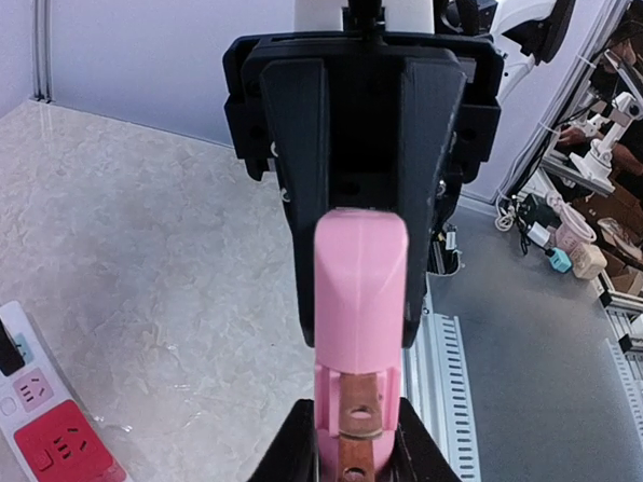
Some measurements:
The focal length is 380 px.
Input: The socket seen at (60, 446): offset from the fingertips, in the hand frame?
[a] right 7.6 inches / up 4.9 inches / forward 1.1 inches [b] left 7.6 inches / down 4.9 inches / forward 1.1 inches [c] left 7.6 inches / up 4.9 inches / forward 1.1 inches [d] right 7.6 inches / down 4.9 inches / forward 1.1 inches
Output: [b] left 7.6 inches / down 4.9 inches / forward 1.1 inches
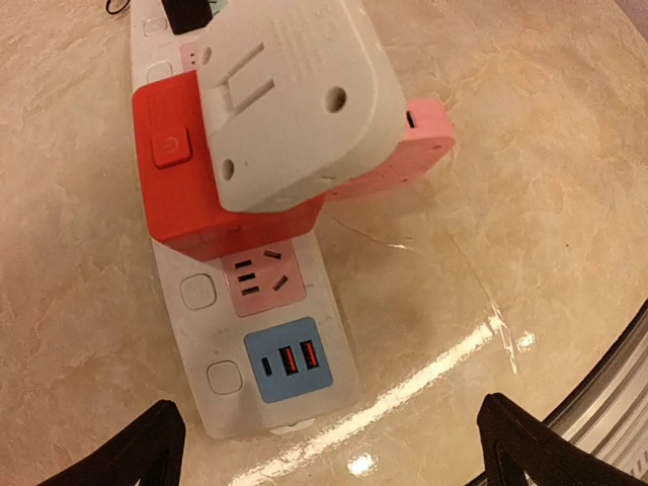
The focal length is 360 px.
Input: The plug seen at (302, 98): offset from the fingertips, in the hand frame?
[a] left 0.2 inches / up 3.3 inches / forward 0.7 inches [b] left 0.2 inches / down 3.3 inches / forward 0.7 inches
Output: [a] left 0.2 inches / up 3.3 inches / forward 0.7 inches
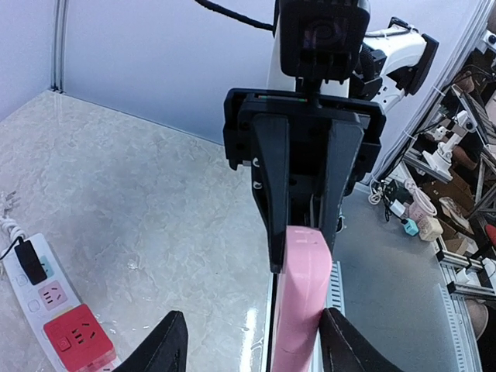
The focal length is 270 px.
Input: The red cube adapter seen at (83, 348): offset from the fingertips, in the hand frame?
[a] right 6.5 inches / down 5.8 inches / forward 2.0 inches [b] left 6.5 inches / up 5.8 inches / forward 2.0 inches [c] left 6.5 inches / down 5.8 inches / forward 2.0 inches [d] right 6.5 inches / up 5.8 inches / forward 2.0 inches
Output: [c] left 6.5 inches / down 5.8 inches / forward 2.0 inches
